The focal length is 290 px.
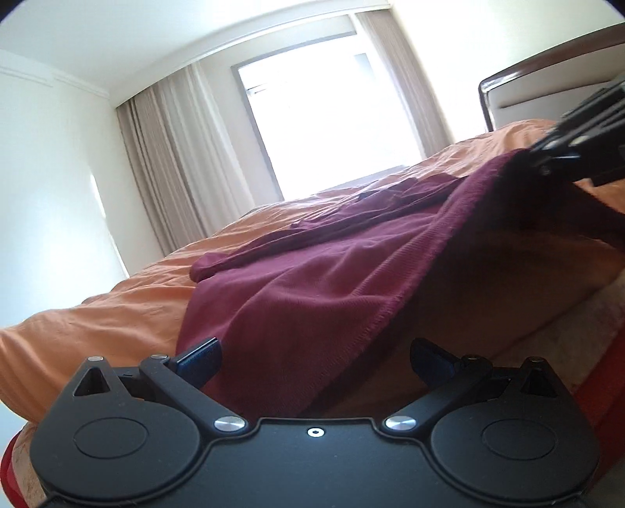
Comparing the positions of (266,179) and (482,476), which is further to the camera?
(266,179)

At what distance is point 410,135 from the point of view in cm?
262.6

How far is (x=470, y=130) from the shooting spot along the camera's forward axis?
2.132 m

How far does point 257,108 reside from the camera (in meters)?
2.767

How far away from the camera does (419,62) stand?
2360 mm

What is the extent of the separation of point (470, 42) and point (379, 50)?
117.3cm

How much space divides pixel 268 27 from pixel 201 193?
188.7 cm

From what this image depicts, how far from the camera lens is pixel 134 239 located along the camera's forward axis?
7.586ft

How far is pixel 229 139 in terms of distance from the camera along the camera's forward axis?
265.3cm

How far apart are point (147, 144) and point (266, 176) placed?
4.511 ft

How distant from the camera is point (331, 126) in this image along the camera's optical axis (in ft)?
9.402

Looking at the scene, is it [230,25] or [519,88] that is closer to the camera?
[519,88]

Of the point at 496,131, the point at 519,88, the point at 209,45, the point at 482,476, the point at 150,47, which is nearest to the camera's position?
the point at 482,476

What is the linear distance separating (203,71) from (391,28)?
2097mm

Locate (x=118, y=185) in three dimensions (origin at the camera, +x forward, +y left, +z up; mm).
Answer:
(2213, 1871, 790)

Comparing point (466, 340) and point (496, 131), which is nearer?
point (466, 340)

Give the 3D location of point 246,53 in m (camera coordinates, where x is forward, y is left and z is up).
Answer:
(2.429, 0.740, 2.302)

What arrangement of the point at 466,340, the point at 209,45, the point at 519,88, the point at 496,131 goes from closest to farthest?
1. the point at 466,340
2. the point at 496,131
3. the point at 519,88
4. the point at 209,45

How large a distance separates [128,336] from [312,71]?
10.932 ft

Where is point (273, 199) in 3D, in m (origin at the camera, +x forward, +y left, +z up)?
(2.889, 0.429, 0.701)

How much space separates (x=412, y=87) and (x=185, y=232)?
278.8 cm

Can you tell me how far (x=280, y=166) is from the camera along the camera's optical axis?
9.646 feet

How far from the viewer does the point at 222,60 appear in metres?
2.427
